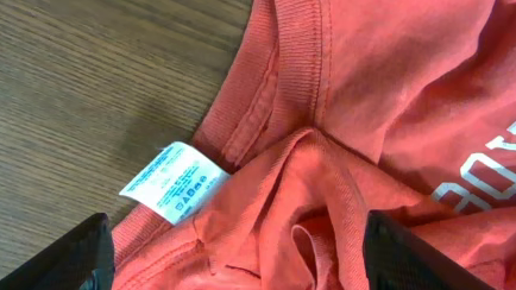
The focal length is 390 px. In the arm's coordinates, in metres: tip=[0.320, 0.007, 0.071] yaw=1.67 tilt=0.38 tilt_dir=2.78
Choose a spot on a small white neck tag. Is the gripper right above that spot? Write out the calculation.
Small white neck tag: pixel (181, 178)
Going straight down, the gripper lands at: (207, 148)
Gap right in the image ≈ -0.012 m
Gap up in the image ≈ -0.012 m
Image right, in the arm's axes = (cos(yaw), sin(yaw)) = (cos(1.67), sin(1.67)) = (-0.099, 0.995)
Image up, in the arm's axes = (-sin(yaw), cos(yaw)) = (-0.995, -0.099)
Move = gap right · image right + gap up · image up = -0.012 · (-0.099, 0.995) + (-0.012) · (-0.995, -0.099) = (0.013, -0.011) m
Target = tip + move = (0.320, 0.007) + (0.013, -0.011) = (0.333, -0.004) m
Distance to move = √(0.013² + (-0.011)²) = 0.017 m
Lined up (within 0.02 m)? 0.017 < 0.02, so yes
